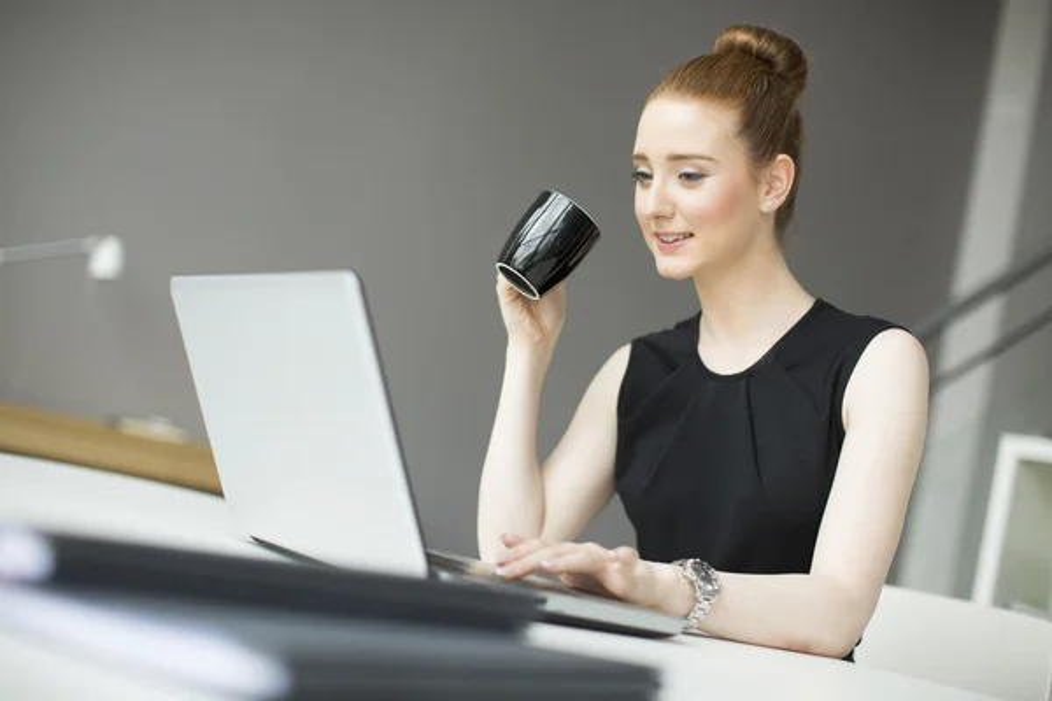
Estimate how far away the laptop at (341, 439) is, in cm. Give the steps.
Opposite edges: (172, 280), (679, 631)
Physical span ≈ 42.2 cm
Span in the image = sqrt((679 - 172)^2 + (631 - 280)^2) = 617 px
Focal length ≈ 2140 px
Distance = focal length * physical span / span in the image = 2140 * 42.2 / 617 = 146.4 cm
